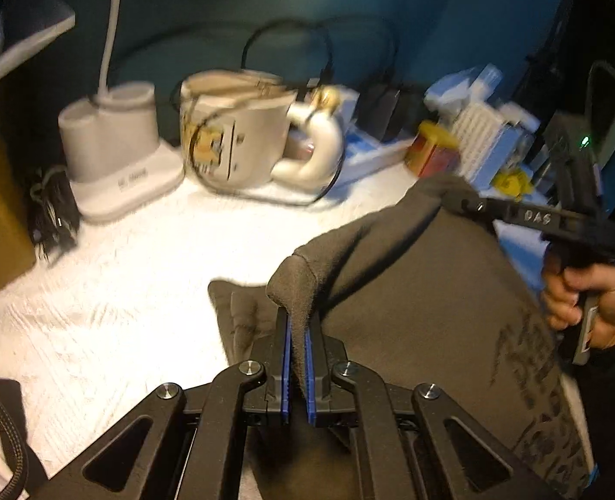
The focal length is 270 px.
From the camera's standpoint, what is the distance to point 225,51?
18.4 cm

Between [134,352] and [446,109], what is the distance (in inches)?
15.40

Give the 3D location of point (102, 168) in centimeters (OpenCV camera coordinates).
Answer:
(-16.3, -6.5, 15.9)

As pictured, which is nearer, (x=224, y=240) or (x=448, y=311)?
(x=448, y=311)

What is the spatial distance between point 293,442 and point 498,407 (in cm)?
12.4

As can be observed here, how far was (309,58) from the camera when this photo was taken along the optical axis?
7.81 inches

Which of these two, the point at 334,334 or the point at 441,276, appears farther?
the point at 441,276

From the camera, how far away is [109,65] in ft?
0.422

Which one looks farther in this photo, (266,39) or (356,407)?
(266,39)

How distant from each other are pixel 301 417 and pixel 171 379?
0.224ft

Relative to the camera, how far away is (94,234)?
146 millimetres

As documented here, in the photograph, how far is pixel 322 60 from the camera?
0.200 m

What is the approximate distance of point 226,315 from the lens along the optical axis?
0.137m

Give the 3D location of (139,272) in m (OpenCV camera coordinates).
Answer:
(-0.105, 0.014, 0.143)

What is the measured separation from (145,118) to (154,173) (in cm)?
4.8

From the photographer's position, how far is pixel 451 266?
0.180 m

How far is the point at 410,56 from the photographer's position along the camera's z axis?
0.731 ft

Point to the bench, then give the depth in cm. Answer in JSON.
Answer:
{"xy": [118, 291], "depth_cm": 13.0}
